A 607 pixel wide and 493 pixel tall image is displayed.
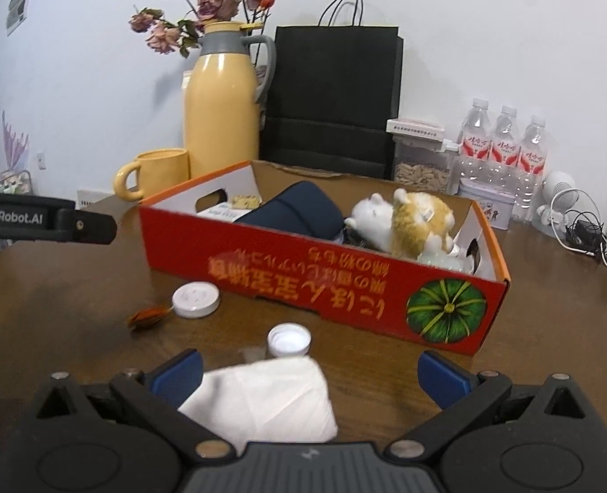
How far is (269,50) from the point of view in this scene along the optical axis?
478 millimetres

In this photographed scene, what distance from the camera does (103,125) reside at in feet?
3.160

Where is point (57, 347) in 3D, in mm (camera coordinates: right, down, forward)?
(-200, 76, 202)

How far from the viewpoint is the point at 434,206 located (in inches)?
10.73

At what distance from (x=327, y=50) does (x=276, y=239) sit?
474mm

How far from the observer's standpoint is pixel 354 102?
555mm

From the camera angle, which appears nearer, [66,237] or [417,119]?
[66,237]

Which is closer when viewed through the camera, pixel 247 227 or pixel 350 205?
pixel 247 227

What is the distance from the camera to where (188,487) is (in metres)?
0.041

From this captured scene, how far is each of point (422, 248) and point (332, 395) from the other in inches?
5.97

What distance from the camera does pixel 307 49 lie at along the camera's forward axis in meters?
0.555

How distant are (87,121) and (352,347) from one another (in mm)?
1270

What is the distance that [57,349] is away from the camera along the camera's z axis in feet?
0.654

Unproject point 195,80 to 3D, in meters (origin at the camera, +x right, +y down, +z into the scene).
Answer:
(-0.187, -0.290, 0.499)

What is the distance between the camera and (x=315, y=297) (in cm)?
25.3

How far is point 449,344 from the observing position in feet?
0.742

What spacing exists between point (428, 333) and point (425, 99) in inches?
21.54

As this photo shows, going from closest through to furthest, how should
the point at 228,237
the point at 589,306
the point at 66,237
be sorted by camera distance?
the point at 66,237
the point at 228,237
the point at 589,306

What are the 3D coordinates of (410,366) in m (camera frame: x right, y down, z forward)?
(0.077, 0.085, 0.217)

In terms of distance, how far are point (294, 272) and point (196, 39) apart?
62.6 cm

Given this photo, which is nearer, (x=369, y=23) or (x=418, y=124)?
(x=418, y=124)

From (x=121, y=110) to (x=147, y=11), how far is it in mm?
437

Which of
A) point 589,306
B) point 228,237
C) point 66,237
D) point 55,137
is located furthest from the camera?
point 55,137
